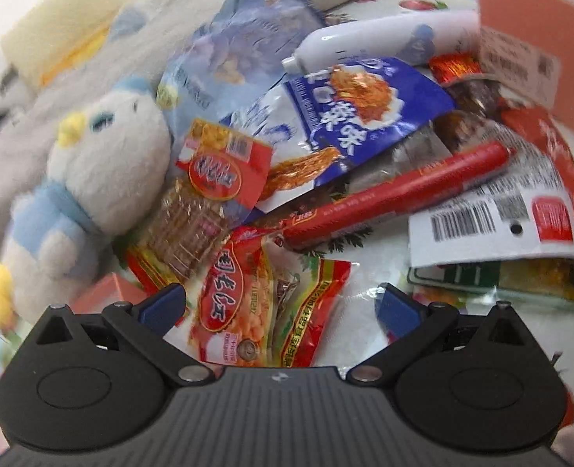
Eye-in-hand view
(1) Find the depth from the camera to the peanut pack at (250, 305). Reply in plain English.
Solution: Roughly 15.6 cm from the viewpoint.
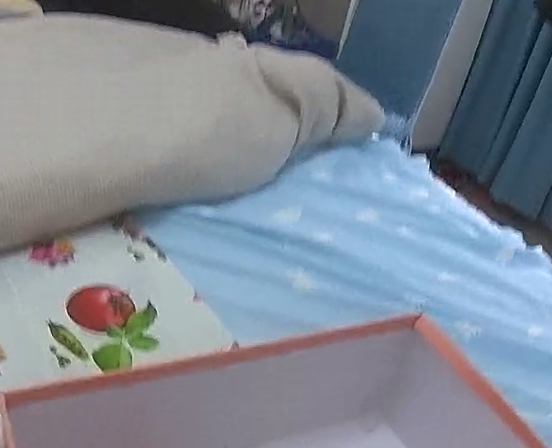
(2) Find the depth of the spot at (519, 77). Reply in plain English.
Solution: Roughly 231.7 cm from the viewpoint.
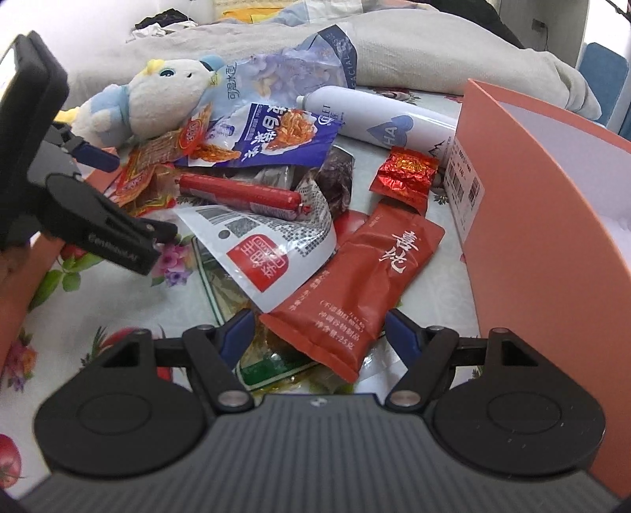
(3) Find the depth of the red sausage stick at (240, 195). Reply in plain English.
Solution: Roughly 22.0 cm from the viewpoint.
